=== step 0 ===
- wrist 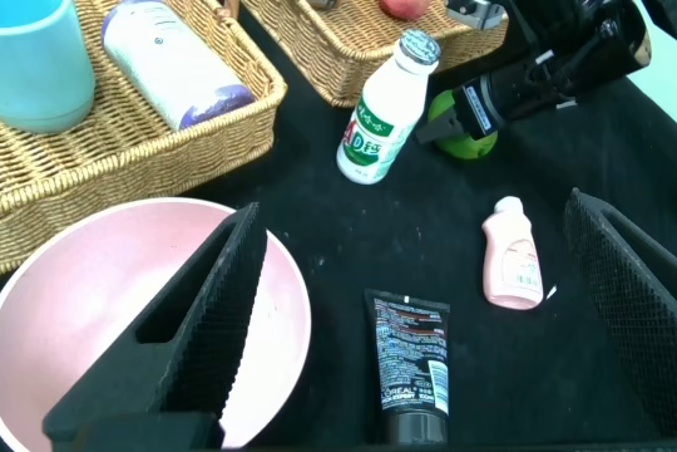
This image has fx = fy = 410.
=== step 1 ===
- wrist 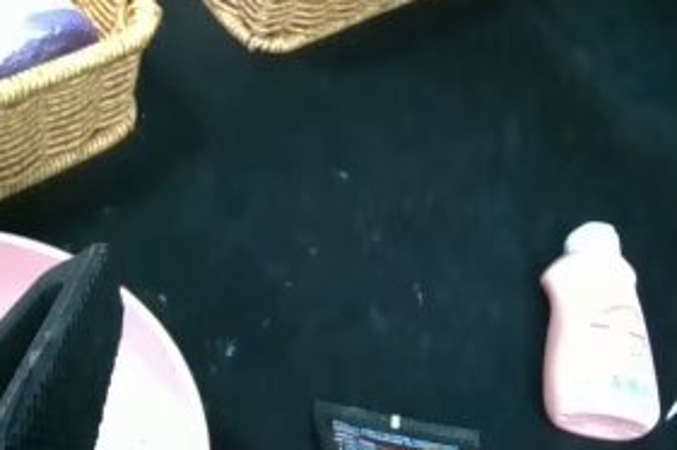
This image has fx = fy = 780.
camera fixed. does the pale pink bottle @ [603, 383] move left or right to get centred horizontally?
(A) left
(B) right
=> A
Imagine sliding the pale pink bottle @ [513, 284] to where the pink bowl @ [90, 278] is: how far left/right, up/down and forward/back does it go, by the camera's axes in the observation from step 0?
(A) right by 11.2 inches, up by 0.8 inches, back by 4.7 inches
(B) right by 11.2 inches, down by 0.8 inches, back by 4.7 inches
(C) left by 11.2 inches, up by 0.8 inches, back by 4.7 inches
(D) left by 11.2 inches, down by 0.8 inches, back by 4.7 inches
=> C
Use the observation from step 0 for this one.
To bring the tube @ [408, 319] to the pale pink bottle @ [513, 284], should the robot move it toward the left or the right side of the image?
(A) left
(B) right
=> B
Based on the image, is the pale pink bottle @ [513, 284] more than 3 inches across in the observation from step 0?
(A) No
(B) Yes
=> A
